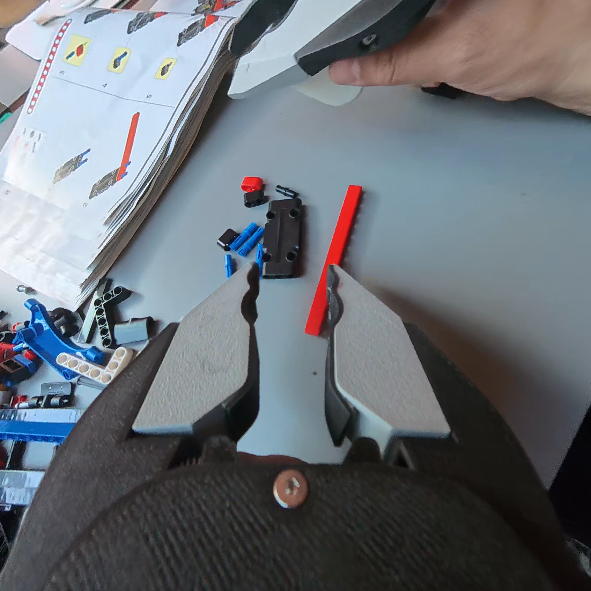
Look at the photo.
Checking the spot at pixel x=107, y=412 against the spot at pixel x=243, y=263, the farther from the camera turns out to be the spot at pixel x=243, y=263.
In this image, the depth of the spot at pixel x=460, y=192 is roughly 17.3 centimeters.
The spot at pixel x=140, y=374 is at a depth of 7.6 centimeters.
